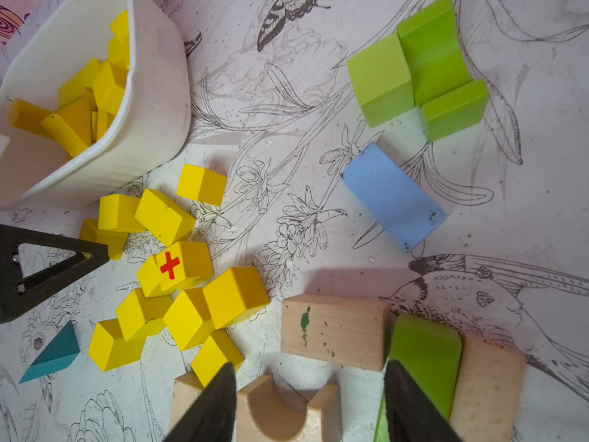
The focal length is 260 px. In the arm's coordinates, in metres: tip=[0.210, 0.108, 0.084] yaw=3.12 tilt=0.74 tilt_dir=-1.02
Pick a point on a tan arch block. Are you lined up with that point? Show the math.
Tan arch block: pixel (285, 416)
Going straight down, the gripper lands at: (351, 345)
Error right in the image ≈ -0.051 m
Error up in the image ≈ -0.052 m
Image right, in the arm's axes = (cos(yaw), sin(yaw)) = (cos(3.12), sin(3.12)) = (-1.000, 0.022)
Image up, in the arm's axes = (-sin(yaw), cos(yaw)) = (-0.022, -1.000)
Move = error right · image right + error up · image up = -0.051 · (-1.000, 0.022) + (-0.052) · (-0.022, -1.000) = (0.052, 0.051) m
New position = tip + move = (0.210, 0.108) + (0.052, 0.051) = (0.262, 0.159) m
Distance to move = √(0.052² + 0.051²) = 0.073 m
Lined up (within 0.02 m)? 0.073 ≥ 0.02, so no
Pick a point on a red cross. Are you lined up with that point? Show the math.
Red cross: pixel (173, 265)
Going straight down, the gripper lands at: (351, 345)
Error right in the image ≈ -0.140 m
Error up in the image ≈ 0.038 m
Image right, in the arm's axes = (cos(yaw), sin(yaw)) = (cos(3.12), sin(3.12)) = (-1.000, 0.022)
Image up, in the arm's axes = (-sin(yaw), cos(yaw)) = (-0.022, -1.000)
Move = error right · image right + error up · image up = -0.140 · (-1.000, 0.022) + 0.038 · (-0.022, -1.000) = (0.139, -0.041) m
New position = tip + move = (0.210, 0.108) + (0.139, -0.041) = (0.349, 0.067) m
Distance to move = √(0.139² + (-0.041)²) = 0.145 m
Lined up (within 0.02 m)? 0.145 ≥ 0.02, so no
